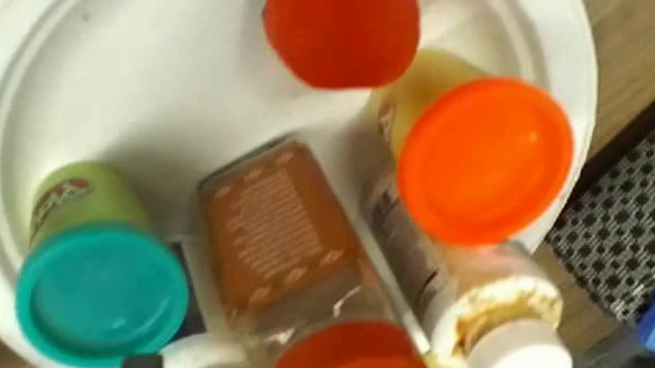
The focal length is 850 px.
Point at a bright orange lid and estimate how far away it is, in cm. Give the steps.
Location: (486, 160)
Edges: (412, 213), (559, 106)
Span in the image = sqrt((559 - 412)**2 + (213 - 106)**2) = 182 px
Real span ~ 4.9 cm
Depth = focal length * real span / span in the image = 850 * 4.9 / 182 = 22.9 cm
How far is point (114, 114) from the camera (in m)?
0.273
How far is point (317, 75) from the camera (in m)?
0.241
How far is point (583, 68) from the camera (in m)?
0.276
